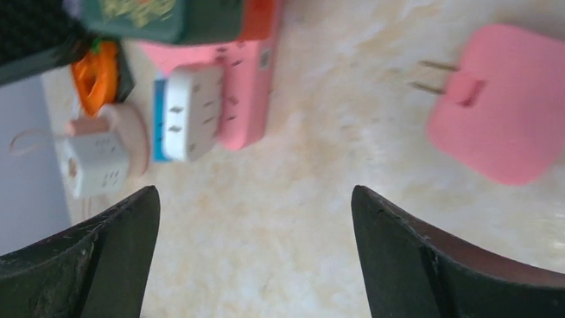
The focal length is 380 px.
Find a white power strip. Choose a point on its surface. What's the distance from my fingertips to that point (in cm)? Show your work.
Where the fingertips would meet: at (256, 191), depth: about 14.9 cm
White power strip: at (193, 98), depth: about 23.5 cm
Forward = object depth - fingertip depth = 23.5 - 14.9 = 8.6 cm
Right of the fingertips: about -4.2 cm
Down from the fingertips: about -4.6 cm
Distance = sqrt(forward^2 + right^2 + down^2) = sqrt(8.6^2 + (-4.2)^2 + (-4.6)^2) = 10.6 cm
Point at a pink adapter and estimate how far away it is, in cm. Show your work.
Pixel: (526, 85)
Edges: (481, 173), (550, 39)
Apparent size = sqrt((550 - 481)^2 + (173 - 39)^2) = 151 px
Physical size: about 6.4 cm
Distance from the camera = focal length * physical size / apparent size = 380 * 6.4 / 151 = 16.1 cm
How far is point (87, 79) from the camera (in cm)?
53.1
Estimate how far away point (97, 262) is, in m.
0.09
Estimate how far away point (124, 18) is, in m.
0.15
